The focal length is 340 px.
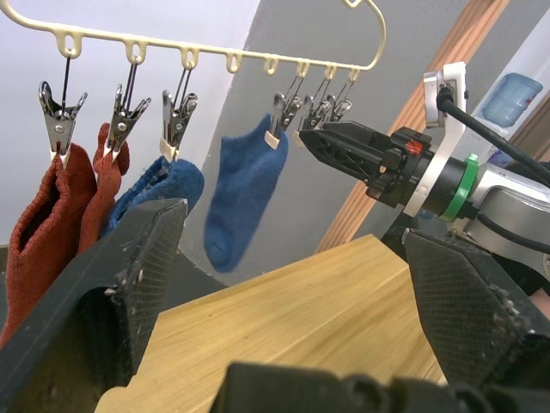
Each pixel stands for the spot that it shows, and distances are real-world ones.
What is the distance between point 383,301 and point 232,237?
295 millimetres

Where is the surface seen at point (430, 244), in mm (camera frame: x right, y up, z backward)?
(44, -9, -92)

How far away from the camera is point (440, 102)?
9.47 inches

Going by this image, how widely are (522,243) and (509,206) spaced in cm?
2.8

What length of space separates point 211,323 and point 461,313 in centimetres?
37.1

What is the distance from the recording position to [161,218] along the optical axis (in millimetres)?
81

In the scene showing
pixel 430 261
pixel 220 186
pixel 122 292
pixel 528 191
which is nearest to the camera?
pixel 122 292

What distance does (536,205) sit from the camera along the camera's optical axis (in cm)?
23.1

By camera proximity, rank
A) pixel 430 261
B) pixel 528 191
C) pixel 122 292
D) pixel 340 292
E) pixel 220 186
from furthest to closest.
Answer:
1. pixel 340 292
2. pixel 220 186
3. pixel 528 191
4. pixel 430 261
5. pixel 122 292

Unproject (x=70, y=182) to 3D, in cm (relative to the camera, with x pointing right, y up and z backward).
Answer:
(-12.2, 1.7, -21.0)

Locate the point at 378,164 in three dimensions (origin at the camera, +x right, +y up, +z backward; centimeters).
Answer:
(8.4, 3.6, -26.3)

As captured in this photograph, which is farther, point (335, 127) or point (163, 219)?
point (335, 127)

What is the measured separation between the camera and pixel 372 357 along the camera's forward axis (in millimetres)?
426

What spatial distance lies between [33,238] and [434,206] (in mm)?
274

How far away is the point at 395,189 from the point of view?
269mm

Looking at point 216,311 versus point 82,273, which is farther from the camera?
point 216,311

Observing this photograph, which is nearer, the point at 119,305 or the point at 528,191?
the point at 119,305

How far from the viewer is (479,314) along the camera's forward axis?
0.233 feet

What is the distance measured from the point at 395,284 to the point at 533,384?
0.53m

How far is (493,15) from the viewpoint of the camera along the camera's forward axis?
1.580 feet

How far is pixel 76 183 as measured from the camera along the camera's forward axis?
21.5cm

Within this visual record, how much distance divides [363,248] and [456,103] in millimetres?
429

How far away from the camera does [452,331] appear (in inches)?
3.12
